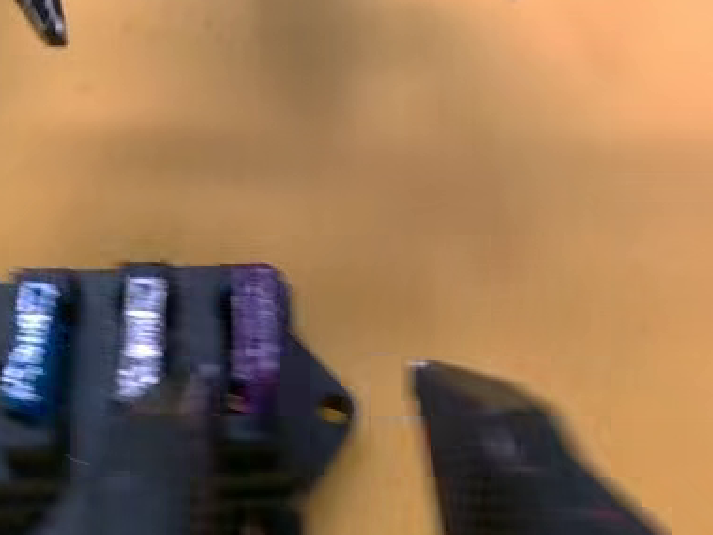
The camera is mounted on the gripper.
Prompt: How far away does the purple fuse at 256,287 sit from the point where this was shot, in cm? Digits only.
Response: 11.8

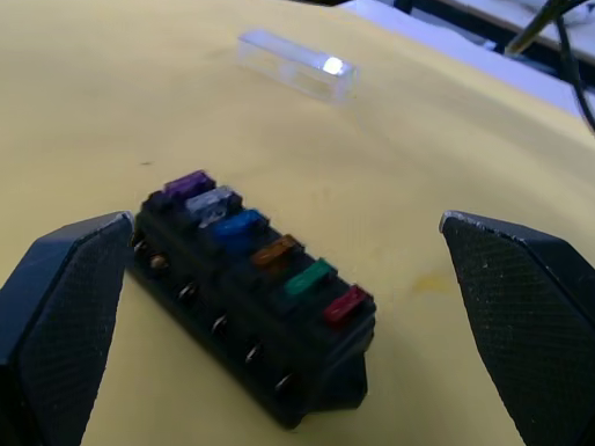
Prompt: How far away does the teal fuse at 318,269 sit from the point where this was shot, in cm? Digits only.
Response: 16.7

